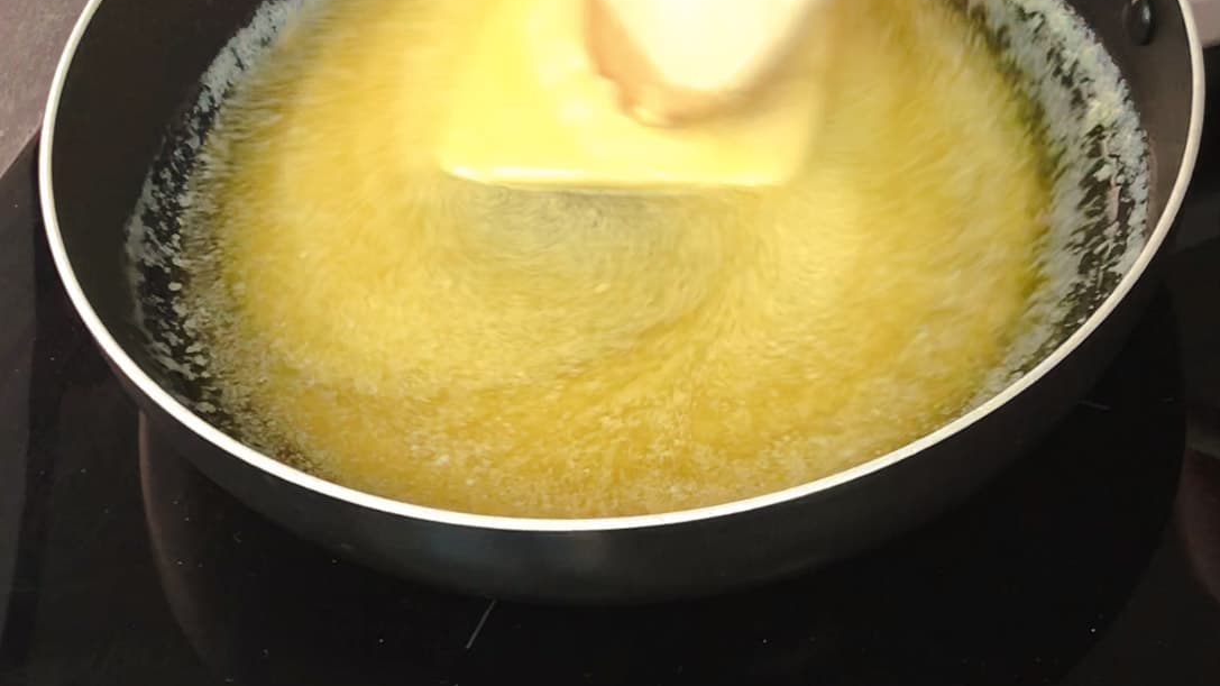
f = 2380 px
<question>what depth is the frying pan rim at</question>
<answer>About 18.4 inches</answer>
